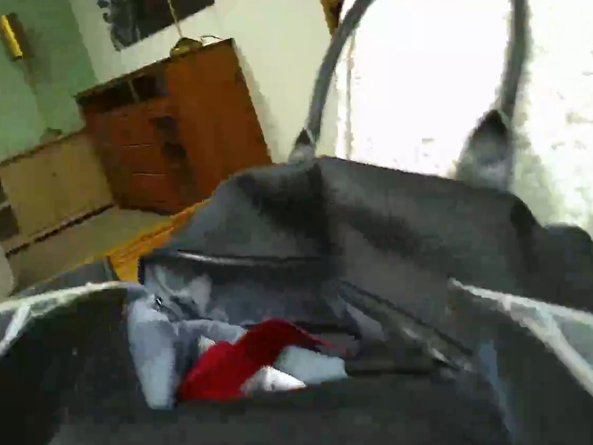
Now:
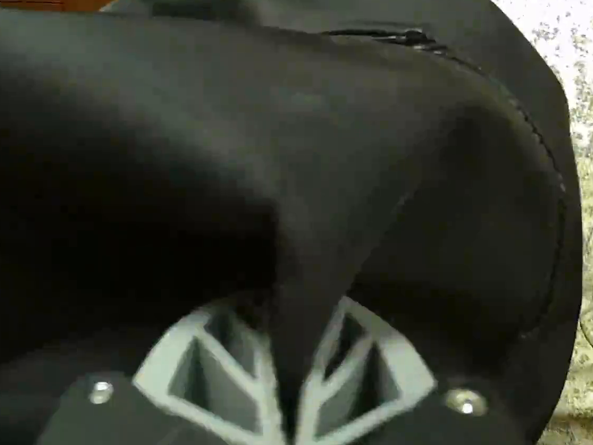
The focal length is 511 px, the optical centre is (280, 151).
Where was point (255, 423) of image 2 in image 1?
out of view
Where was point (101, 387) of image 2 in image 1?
out of view
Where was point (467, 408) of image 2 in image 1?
out of view
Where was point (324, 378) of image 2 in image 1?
out of view
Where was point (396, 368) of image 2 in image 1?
out of view
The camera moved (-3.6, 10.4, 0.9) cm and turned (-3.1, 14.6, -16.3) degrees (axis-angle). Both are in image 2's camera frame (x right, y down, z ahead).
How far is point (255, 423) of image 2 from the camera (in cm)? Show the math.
In image 1: out of view, so can't triangulate
Estimated depth ≈ 7.2 cm
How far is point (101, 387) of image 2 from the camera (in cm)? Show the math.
In image 1: out of view, so can't triangulate
Estimated depth ≈ 7.2 cm
